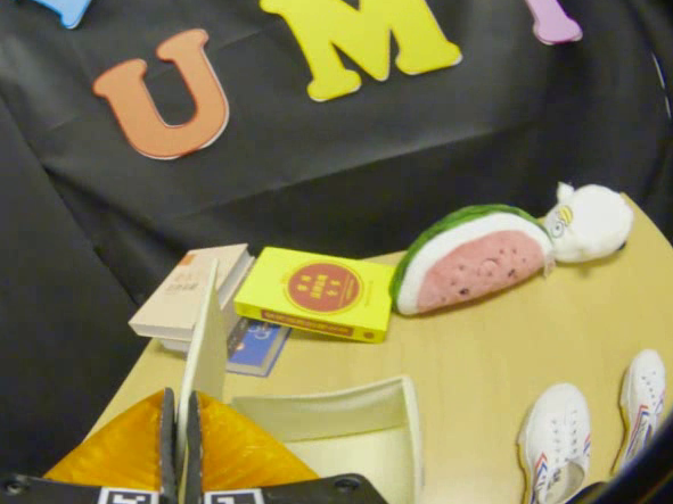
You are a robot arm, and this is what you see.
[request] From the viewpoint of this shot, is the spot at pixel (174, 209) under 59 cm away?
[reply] no
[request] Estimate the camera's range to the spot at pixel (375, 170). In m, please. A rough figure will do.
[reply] 0.80
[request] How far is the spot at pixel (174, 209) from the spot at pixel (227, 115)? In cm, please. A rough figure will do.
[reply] 32
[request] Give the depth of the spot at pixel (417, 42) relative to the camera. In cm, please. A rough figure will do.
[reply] 64
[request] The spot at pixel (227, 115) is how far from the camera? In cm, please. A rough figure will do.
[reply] 75
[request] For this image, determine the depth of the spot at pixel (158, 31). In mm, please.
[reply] 622
